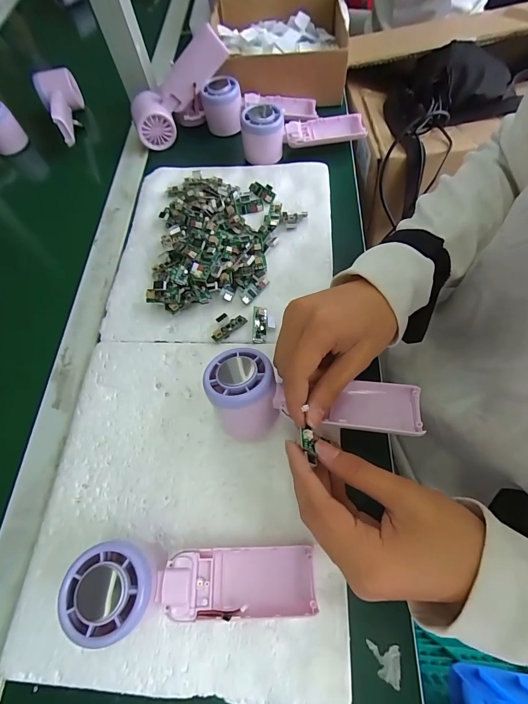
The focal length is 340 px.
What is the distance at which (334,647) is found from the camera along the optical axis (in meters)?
0.236

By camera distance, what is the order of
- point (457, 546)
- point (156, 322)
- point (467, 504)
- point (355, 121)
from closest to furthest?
point (457, 546) → point (467, 504) → point (156, 322) → point (355, 121)

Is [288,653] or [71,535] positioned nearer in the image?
[288,653]

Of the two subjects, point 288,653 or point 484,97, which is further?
point 484,97

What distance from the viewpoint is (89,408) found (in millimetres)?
324

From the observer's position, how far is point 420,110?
1.626 feet

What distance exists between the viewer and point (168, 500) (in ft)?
0.938

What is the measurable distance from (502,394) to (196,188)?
0.403 meters

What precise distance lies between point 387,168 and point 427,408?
0.352 meters

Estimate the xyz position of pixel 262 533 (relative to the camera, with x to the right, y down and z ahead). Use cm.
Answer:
(-0.1, 14.2, 26.8)

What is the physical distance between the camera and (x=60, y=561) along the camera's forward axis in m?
0.270

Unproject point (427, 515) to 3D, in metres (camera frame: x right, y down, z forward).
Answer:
(0.097, 0.097, 0.203)

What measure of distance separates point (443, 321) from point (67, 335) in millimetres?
404

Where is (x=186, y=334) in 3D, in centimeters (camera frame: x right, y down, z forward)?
(-8.1, -1.9, 35.9)

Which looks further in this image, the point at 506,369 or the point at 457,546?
the point at 506,369

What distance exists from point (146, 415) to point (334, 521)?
195 millimetres

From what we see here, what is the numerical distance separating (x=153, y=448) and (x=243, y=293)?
0.582 ft

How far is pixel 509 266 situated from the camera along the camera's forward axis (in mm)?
244

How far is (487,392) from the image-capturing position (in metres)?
0.256

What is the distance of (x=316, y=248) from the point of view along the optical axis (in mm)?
391

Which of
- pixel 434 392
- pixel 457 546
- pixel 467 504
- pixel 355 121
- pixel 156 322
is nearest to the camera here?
pixel 457 546

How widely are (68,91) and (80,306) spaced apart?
1.256 feet

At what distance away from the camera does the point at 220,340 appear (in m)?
0.350
